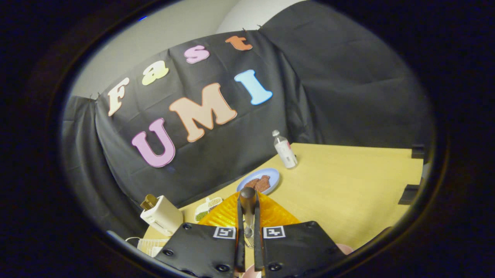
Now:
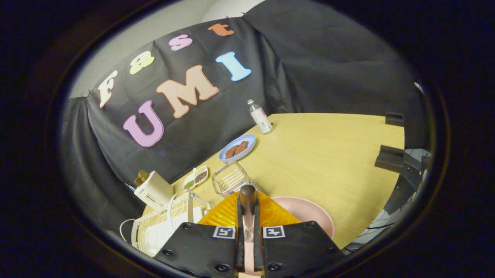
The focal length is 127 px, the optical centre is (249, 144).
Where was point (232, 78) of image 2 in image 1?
[252, 101]
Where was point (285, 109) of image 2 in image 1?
[307, 137]
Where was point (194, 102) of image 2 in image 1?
[210, 126]
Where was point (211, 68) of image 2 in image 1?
[229, 88]
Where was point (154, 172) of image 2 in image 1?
[162, 197]
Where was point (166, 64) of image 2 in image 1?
[180, 78]
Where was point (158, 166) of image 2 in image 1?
[167, 189]
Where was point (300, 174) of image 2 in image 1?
[332, 223]
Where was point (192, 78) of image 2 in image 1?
[209, 98]
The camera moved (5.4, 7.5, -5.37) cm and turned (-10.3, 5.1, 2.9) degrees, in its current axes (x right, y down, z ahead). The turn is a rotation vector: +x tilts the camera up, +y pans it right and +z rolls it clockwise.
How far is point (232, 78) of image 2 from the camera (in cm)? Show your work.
Match in image 1: (252, 101)
Lens distortion: too large to triangulate
Estimated depth: about 81.6 cm
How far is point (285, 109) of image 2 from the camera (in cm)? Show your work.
Match in image 1: (307, 137)
Lens distortion: too large to triangulate
Estimated depth: about 101.9 cm
